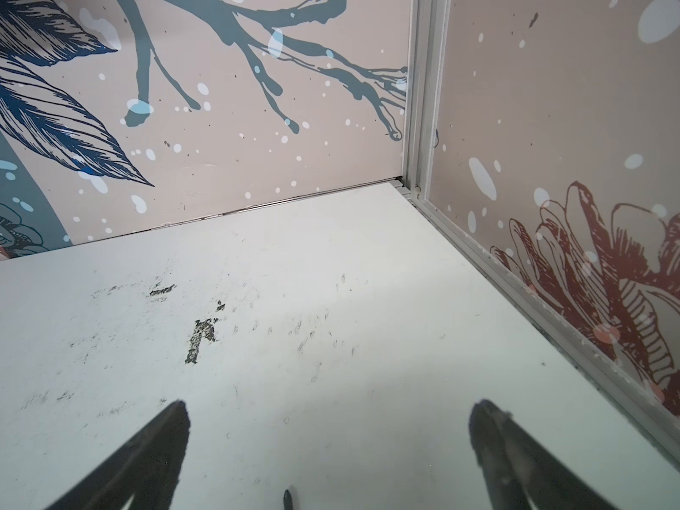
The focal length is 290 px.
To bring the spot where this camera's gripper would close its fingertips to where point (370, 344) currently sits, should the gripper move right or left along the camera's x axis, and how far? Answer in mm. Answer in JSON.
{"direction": "right", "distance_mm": 30}

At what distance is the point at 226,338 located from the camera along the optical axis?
0.847ft

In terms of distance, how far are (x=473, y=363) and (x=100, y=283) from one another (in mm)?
401

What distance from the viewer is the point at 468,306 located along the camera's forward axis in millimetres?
271

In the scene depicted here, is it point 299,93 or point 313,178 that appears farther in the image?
point 313,178

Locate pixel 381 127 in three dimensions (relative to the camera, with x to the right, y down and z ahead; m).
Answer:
(0.067, -0.198, 0.474)

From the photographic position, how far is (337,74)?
1.367ft

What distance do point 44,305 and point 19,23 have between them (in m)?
0.299

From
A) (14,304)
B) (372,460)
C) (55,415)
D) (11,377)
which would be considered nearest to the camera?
(372,460)

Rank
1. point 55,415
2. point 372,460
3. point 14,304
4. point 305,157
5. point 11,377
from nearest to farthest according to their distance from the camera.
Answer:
point 372,460, point 55,415, point 11,377, point 14,304, point 305,157

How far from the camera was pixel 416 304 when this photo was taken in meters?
0.276

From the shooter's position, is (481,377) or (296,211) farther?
(296,211)

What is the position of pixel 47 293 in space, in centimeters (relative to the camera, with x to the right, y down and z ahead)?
(-34.0, 4.1, 32.1)

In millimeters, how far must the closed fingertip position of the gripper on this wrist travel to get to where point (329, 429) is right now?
119

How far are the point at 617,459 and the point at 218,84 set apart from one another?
0.516m

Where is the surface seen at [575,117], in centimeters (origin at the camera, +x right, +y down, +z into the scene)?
(20.1, -11.0, 25.0)

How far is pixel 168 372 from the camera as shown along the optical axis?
235 millimetres

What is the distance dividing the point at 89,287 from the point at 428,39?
0.524 m

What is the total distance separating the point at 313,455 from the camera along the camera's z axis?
0.606 feet

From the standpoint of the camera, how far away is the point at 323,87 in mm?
421

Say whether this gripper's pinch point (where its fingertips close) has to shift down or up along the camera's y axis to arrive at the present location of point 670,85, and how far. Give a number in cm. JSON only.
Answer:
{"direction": "up", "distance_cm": 15.2}

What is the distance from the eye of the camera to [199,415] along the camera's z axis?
0.681 ft

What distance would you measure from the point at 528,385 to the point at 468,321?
0.061 meters

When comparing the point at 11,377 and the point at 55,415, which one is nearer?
the point at 55,415

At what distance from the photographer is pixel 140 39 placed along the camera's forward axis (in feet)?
1.123

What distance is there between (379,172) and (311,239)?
0.215m

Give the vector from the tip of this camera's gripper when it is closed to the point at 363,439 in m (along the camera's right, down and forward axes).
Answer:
(0.019, 0.064, 0.096)
